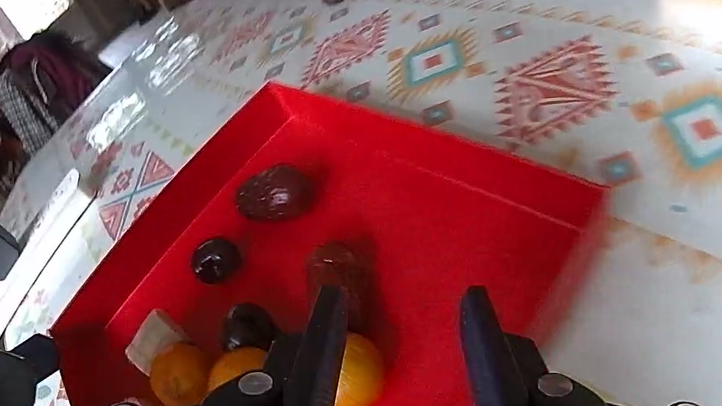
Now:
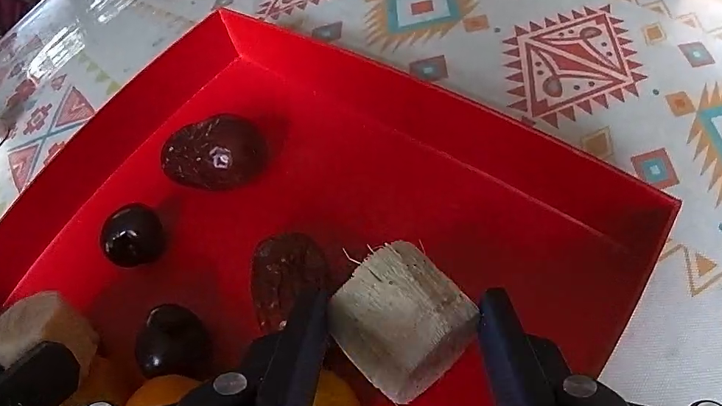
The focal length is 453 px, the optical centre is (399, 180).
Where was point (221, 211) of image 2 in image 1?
[283, 237]
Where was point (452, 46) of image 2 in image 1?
[456, 91]
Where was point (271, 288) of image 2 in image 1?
[318, 281]
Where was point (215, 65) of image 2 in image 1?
[271, 127]
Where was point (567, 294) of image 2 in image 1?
[539, 272]
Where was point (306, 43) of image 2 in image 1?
[339, 105]
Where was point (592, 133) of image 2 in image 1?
[565, 148]
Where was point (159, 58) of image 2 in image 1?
[225, 125]
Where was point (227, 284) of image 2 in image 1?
[289, 289]
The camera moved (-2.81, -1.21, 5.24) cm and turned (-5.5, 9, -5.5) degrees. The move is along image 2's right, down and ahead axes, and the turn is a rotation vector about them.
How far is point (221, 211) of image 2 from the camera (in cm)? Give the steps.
In image 1: (283, 237)
Lens distortion: too large to triangulate
Depth ≈ 18.0 cm
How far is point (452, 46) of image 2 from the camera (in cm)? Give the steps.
In image 1: (456, 91)
Lens distortion: small
Corrected for the turn = (456, 91) rotated by (5.5, -9, 5.5) degrees = (396, 48)
Disparity in x = 396 - 452 = -56 px
Pixels from centre = 396 - 399 = -3 px
Depth = (focal length * move right - pixels from centre * move ahead) / disparity = (453 * (-2.81) - (-3) * 5.24) / (-56) = (-1272.93 - (-15.72)) / (-56) = -1257.21 / (-56) = 22.5 cm
